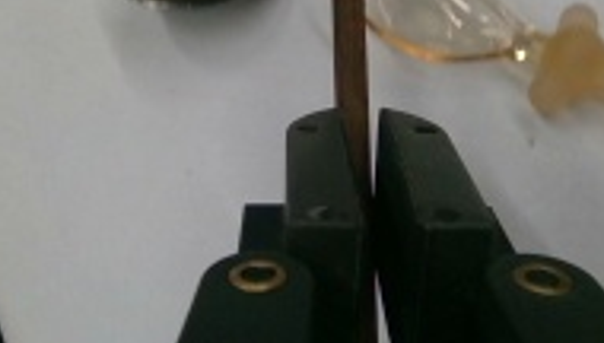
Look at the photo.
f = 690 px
Tell me how far into the scene point <344, 255> sits, measured from the camera.

Roughly 7.5 cm

From where the camera sits, does point <173, 115> lie nearer than point <418, 242>? Yes or no?

No

Estimate depth: point <185, 211>.

Roughly 15.5 cm

camera to point <27, 223> distance pls

Roughly 15.8 cm

How far into the scene is point <462, 119>, counting from the camera?

Roughly 15.7 cm

